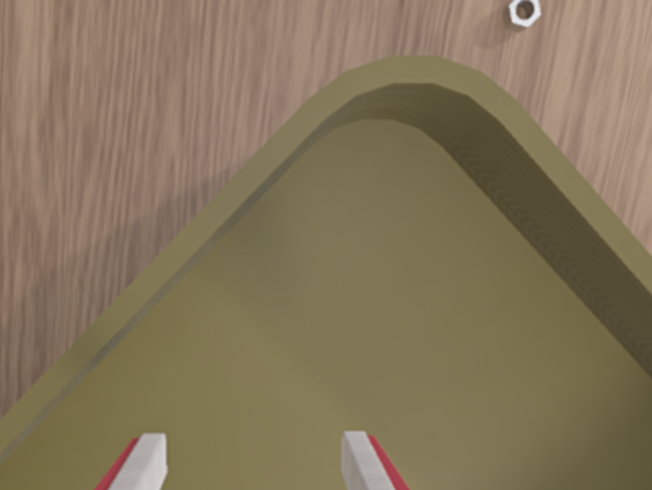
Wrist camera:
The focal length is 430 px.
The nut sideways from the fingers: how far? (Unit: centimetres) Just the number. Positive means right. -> 9.5
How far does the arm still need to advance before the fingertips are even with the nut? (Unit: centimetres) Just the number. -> 3.2
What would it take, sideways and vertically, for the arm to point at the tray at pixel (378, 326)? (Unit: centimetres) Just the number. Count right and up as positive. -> 4.7, 3.2
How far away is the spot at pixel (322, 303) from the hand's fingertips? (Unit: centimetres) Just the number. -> 6.0
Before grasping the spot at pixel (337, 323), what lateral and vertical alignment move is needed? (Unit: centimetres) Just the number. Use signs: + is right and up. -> 3.1, 3.3
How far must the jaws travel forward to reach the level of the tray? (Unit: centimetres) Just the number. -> 3.6
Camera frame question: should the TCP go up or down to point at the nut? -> up
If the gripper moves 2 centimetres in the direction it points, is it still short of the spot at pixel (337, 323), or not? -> yes
